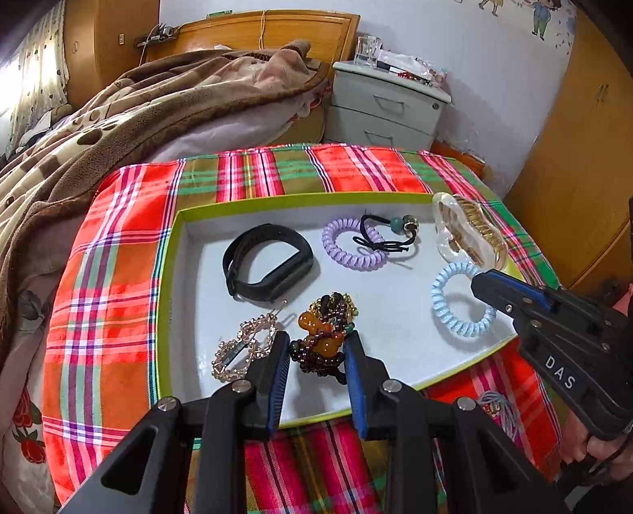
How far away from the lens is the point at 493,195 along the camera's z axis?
324mm

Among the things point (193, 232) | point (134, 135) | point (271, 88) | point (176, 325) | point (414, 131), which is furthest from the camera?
point (414, 131)

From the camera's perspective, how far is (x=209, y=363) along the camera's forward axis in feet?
0.421

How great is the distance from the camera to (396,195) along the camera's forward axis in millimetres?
212

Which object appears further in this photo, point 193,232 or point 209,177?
point 209,177

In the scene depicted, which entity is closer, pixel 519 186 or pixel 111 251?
pixel 111 251

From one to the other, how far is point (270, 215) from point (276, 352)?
12.1cm

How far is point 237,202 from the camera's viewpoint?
0.177 meters

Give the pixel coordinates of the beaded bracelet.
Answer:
(323, 340)

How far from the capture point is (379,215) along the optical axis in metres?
0.221

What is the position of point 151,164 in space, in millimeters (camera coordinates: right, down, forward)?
(-201, -117, 242)

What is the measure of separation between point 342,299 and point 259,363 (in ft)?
0.240

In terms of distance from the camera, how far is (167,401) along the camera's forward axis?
6.1 cm

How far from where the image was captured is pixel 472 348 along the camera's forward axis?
0.155 m

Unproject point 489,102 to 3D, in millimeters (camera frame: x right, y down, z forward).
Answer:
(850, -789, 835)

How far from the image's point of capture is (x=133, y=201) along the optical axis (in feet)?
0.671

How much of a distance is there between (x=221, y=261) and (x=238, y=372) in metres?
0.085

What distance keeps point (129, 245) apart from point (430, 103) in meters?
0.866
